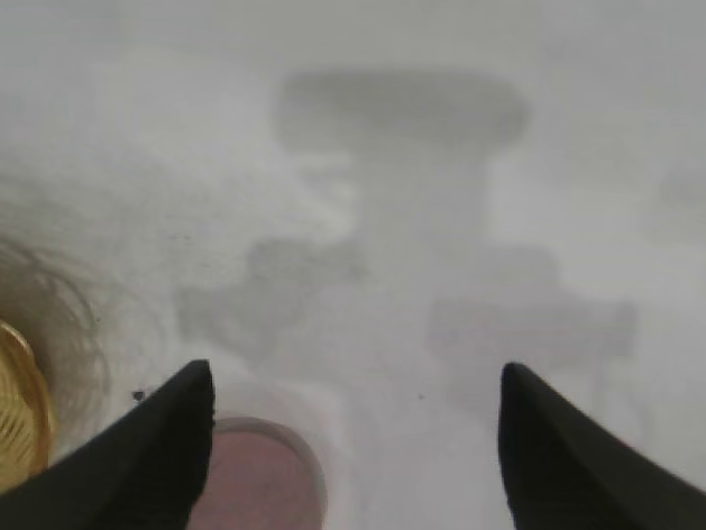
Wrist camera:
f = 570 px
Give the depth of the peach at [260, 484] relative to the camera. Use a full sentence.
The peach at [260, 484] sits 20.0 cm from the camera.
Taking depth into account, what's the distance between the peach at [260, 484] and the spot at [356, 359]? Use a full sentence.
The 3D distance between the peach at [260, 484] and the spot at [356, 359] comes to 5.6 cm.
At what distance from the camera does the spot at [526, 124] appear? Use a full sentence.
The spot at [526, 124] appears at a camera distance of 20.8 cm.
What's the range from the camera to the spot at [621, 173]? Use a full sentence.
The depth of the spot at [621, 173] is 20.8 cm.
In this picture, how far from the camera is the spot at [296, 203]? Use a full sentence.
The distance between the lens and the spot at [296, 203] is 21.9 cm.
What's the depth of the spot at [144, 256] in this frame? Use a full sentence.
From the viewpoint of this photo, the spot at [144, 256] is 22.7 cm away.
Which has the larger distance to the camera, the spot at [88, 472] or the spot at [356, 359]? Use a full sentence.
Of the pair the spot at [88, 472] and the spot at [356, 359], the one farther out is the spot at [356, 359].
